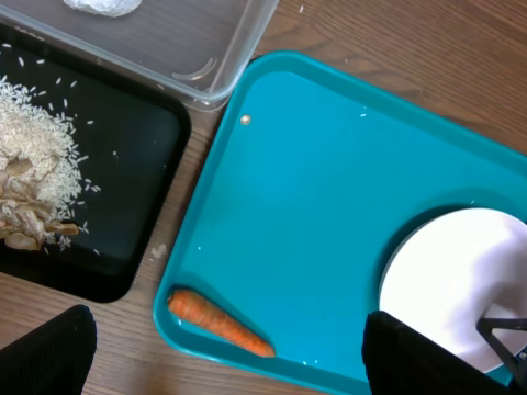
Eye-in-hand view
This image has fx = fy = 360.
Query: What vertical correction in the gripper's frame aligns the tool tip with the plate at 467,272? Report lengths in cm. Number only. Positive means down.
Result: 16.6
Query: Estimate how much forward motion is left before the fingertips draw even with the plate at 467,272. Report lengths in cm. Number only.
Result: 23.6
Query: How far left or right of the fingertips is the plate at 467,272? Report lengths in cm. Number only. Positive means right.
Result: 25.4
